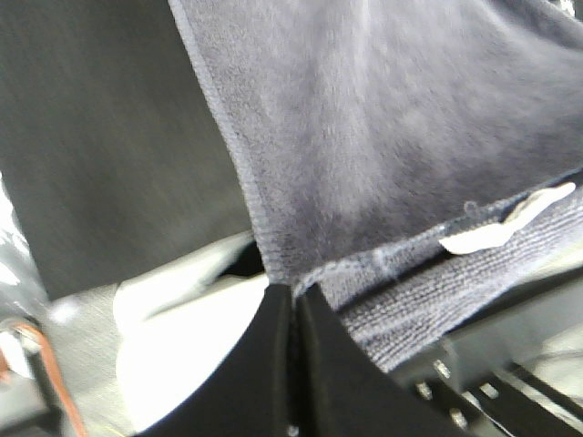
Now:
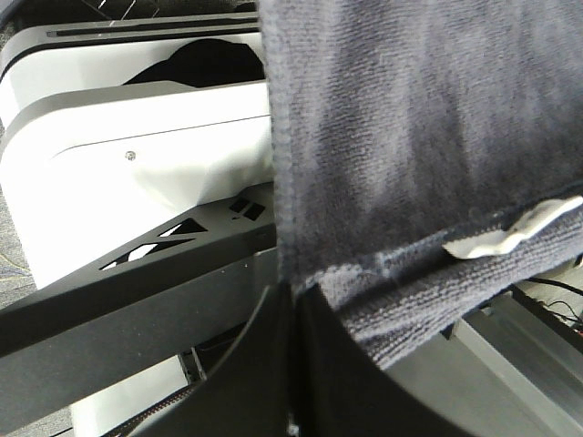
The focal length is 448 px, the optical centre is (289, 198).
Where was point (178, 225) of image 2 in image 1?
hidden
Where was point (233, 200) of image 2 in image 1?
hidden
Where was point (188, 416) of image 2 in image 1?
on the gripper
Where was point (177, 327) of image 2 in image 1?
out of view
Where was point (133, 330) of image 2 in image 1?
out of view
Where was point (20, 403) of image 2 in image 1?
out of view
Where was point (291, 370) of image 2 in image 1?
on the gripper
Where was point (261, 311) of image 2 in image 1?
on the gripper
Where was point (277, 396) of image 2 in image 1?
on the gripper
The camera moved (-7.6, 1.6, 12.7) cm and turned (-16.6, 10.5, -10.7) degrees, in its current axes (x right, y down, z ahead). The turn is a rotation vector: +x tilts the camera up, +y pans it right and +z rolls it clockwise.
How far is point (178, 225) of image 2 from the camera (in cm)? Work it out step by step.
Same point in image 1: hidden, so can't triangulate
Depth ≈ 37.7 cm
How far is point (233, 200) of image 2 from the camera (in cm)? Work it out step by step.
Same point in image 1: hidden, so can't triangulate
Depth ≈ 43.8 cm
